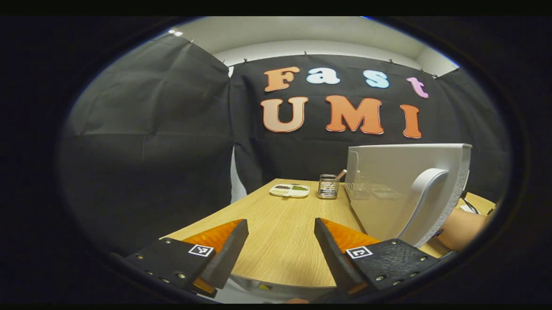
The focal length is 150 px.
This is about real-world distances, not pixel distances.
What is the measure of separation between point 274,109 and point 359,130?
589 millimetres

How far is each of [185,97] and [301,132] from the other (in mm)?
793

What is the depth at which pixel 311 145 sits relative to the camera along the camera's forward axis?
937mm

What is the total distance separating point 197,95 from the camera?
837mm

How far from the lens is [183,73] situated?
695mm

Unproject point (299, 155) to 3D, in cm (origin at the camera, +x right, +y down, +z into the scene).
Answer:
(15.5, 0.5, 97.1)

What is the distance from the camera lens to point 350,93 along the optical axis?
83.7cm

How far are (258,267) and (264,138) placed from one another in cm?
94.0

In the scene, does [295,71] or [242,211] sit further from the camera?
[295,71]

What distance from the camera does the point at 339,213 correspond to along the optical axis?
0.402 meters

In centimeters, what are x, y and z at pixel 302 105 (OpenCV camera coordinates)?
(17.1, -37.6, 94.0)

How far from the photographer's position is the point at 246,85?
113.0cm

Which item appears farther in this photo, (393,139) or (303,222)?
(393,139)

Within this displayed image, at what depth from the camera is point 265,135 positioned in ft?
3.440

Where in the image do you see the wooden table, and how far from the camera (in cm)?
(278, 244), 25.6 cm

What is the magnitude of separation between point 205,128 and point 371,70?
1276 mm

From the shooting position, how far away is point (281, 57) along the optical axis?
1002 millimetres

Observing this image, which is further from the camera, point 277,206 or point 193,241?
point 277,206

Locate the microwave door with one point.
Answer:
(391, 179)

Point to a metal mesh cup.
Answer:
(327, 187)
